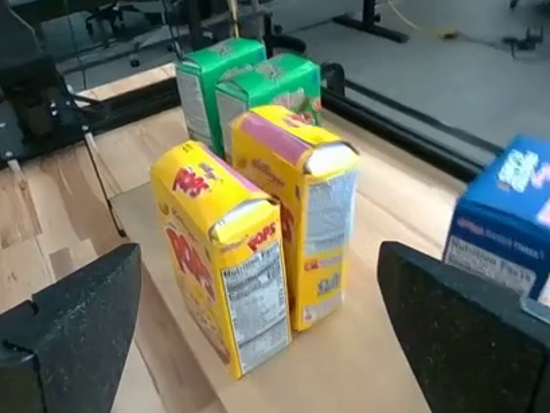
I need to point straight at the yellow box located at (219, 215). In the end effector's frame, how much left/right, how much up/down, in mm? It's 14 millimeters to the left and 28 millimeters down.
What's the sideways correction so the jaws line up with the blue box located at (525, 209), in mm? Approximately 114 millimeters to the right.
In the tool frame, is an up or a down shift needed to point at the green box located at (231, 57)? In the gripper's frame, pointing straight at the green box located at (231, 57) requires the gripper to move up.
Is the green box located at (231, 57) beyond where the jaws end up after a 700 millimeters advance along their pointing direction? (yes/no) no
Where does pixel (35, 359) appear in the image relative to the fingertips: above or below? Pixel (35, 359) appears below the fingertips in the image.
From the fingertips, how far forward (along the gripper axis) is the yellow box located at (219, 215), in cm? The yellow box located at (219, 215): 8.8 centimeters.
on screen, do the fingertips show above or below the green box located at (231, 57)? The fingertips appear below the green box located at (231, 57) in the picture.
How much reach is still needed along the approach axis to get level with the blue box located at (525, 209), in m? Roughly 0.072 meters.
